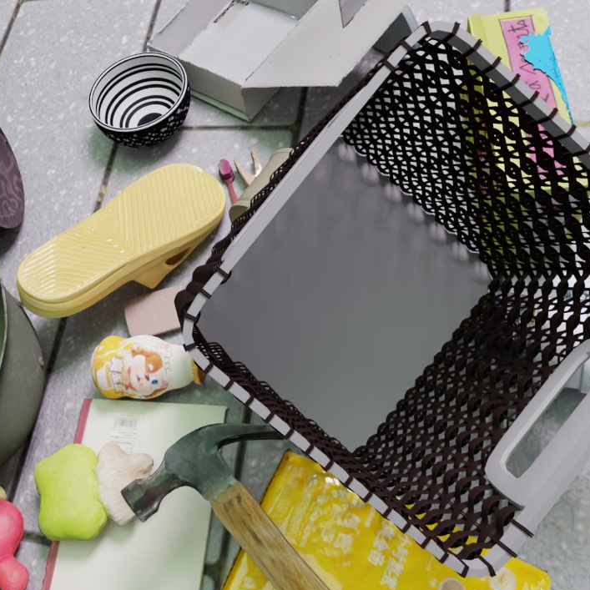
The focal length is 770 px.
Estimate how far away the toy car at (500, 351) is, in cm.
68.6
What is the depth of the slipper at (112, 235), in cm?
81.0
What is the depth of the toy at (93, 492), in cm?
70.2
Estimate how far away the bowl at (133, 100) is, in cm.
91.1
